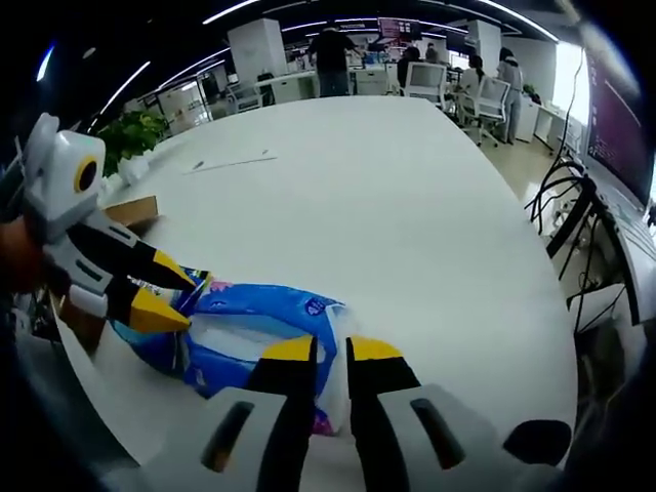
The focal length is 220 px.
Based on this photo, what's the distance between the point at column 181, row 116 and the point at column 310, row 65?
A: 173.1 cm B: 373.3 cm
B
Between the point at column 310, row 65 and the point at column 376, row 342, which is further from where the shot was taken?
A: the point at column 310, row 65 B: the point at column 376, row 342
A
Along the viewing direction, how far away is the point at column 372, row 227?
A: 51.7 cm B: 108.9 cm C: 24.6 cm
C
Distance of the point at column 481, row 374 from the lens?
A: 12.0 cm B: 17.0 cm
A
What's the z-distance of the point at column 181, row 116 from the camera?
A: 2010.5 cm B: 421.4 cm C: 920.5 cm
B
I'm trying to tell which is farther from the camera, the point at column 386, row 309 or the point at column 404, row 70.
A: the point at column 386, row 309 B: the point at column 404, row 70
B
